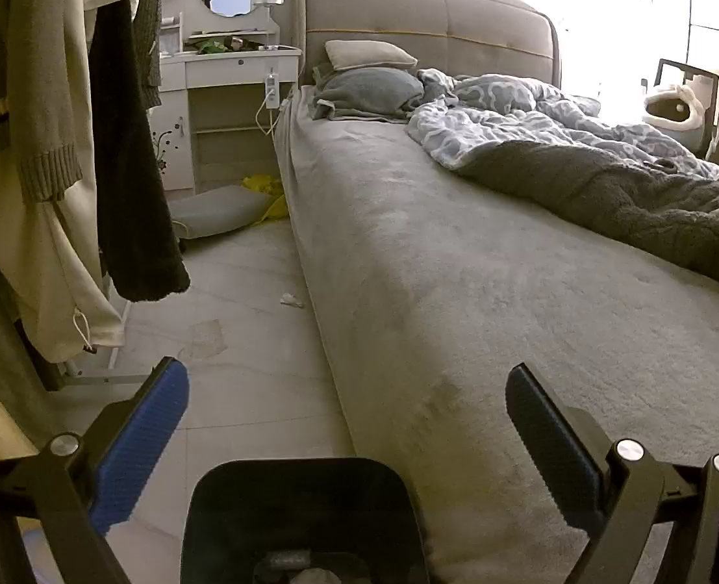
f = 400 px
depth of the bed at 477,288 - 40.5 cm
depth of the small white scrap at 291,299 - 109.5 cm
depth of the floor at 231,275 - 118.7 cm
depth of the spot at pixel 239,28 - 148.0 cm
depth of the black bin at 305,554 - 50.1 cm
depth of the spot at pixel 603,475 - 6.4 cm
